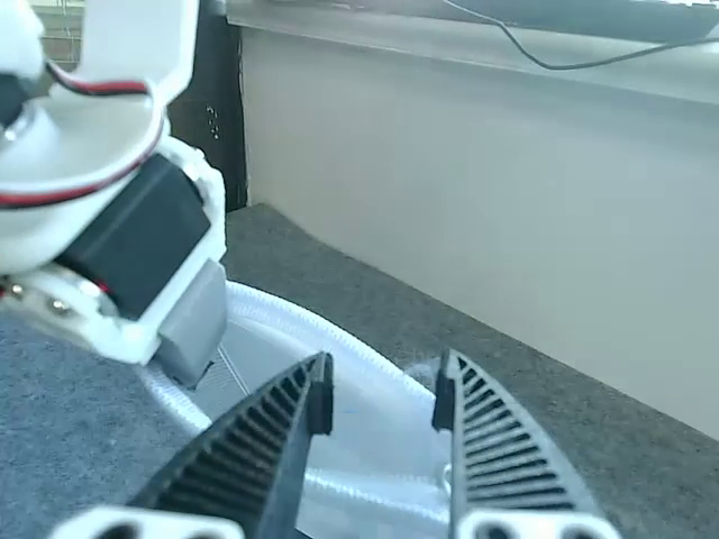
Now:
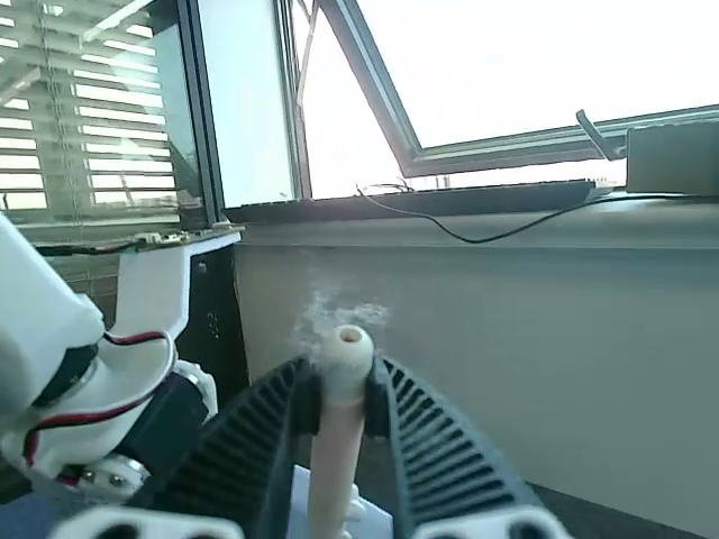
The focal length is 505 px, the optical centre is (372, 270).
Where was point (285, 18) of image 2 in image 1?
out of view
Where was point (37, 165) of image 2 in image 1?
out of view
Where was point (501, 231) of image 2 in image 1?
[587, 60]
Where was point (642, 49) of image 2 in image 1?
out of view
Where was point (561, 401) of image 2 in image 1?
[588, 267]
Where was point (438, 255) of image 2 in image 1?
[495, 80]
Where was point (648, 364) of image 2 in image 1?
[703, 245]
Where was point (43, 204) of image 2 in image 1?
out of view
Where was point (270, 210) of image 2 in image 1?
out of view
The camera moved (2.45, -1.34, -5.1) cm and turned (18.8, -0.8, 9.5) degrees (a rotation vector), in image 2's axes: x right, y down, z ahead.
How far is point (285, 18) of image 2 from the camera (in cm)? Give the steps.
Same point in image 1: out of view, so can't triangulate
Depth: about 71.0 cm
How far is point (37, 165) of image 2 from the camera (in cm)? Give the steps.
Same point in image 1: out of view, so can't triangulate
Depth: about 53.0 cm
